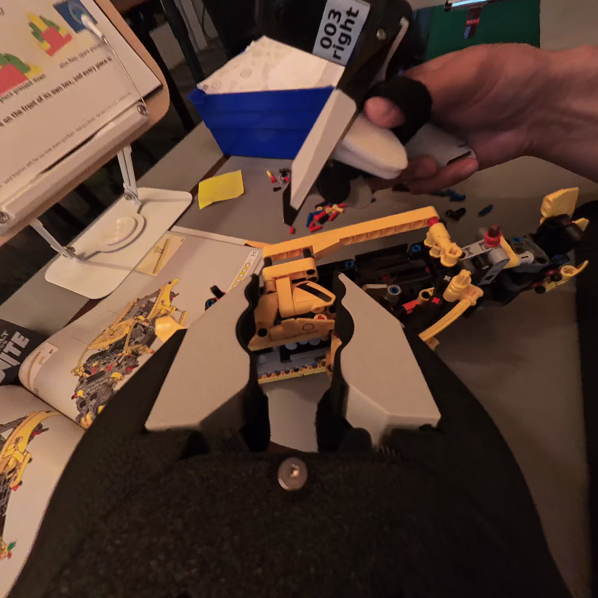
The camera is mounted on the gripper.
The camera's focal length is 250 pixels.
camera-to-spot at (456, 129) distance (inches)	7
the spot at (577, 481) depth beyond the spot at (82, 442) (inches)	4
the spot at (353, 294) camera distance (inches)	4
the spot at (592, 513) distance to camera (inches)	6
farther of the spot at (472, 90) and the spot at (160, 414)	spot at (472, 90)
